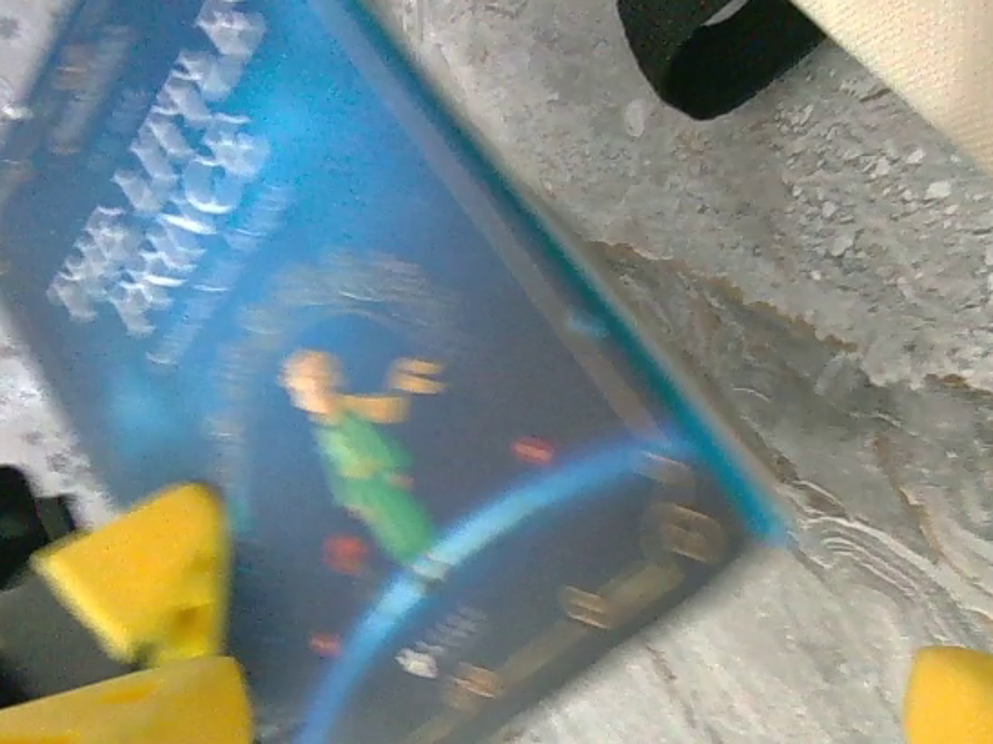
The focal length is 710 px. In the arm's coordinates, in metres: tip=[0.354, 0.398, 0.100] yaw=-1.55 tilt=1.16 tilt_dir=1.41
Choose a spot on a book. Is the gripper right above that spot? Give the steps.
Book: pixel (282, 291)
Spot straight below the gripper: (984, 562)
Error right in the picture ≈ -0.095 m
Error up in the picture ≈ 0.046 m
Picture right, in the arm's axes = (cos(yaw), sin(yaw)) = (cos(-1.55), sin(-1.55)) = (0.021, -1.000)
Picture up, in the arm's axes = (-sin(yaw), cos(yaw)) = (1.000, 0.021)
Move = error right × picture right + error up × picture up = -0.095 × (0.021, -1.000) + 0.046 × (1.000, 0.021) = (0.044, 0.096) m
New position = tip + move = (0.354, 0.398) + (0.044, 0.096) = (0.398, 0.494) m
Distance to move = √(0.044² + 0.096²) = 0.106 m
Lined up (within 0.02 m)? 0.106 ≥ 0.02, so no
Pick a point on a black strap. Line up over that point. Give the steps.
Black strap: pixel (705, 68)
Spot straight below the gripper: (984, 562)
Error right in the picture ≈ -0.052 m
Error up in the picture ≈ 0.087 m
Picture right, in the arm's axes = (cos(yaw), sin(yaw)) = (cos(-1.55), sin(-1.55)) = (0.021, -1.000)
Picture up, in the arm's axes = (-sin(yaw), cos(yaw)) = (1.000, 0.021)
Move = error right × picture right + error up × picture up = -0.052 × (0.021, -1.000) + 0.087 × (1.000, 0.021) = (0.086, 0.054) m
New position = tip + move = (0.354, 0.398) + (0.086, 0.054) = (0.440, 0.452) m
Distance to move = √(0.086² + 0.054²) = 0.102 m
Lined up before moving (within 0.02 m)? 0.102 ≥ 0.02, so no
